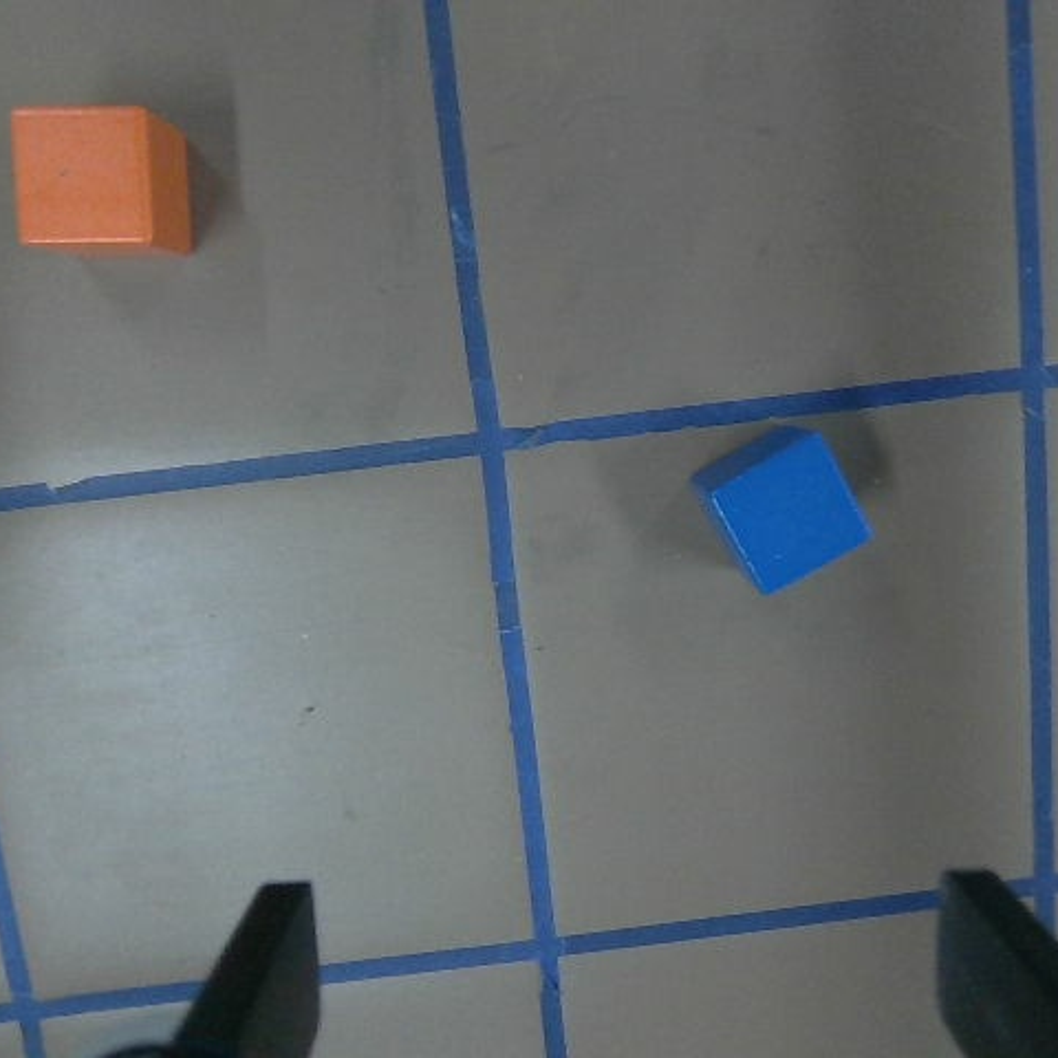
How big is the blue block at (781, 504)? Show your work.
Real size ~ 5.7 cm
Edges: (750, 446), (817, 570)
Size in the image = sqrt((817 - 750)**2 + (570 - 446)**2) = 141 px
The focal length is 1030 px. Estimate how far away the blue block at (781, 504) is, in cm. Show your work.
Depth = focal length * real size / size in the image = 1030 * 5.7 / 141 = 41.6 cm
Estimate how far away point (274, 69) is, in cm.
41.4
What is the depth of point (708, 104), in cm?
42.3
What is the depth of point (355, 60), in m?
0.41
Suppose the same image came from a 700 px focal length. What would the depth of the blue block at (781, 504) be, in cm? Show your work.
Depth = focal length * real size / size in the image = 700 * 5.7 / 141 = 28.3 cm
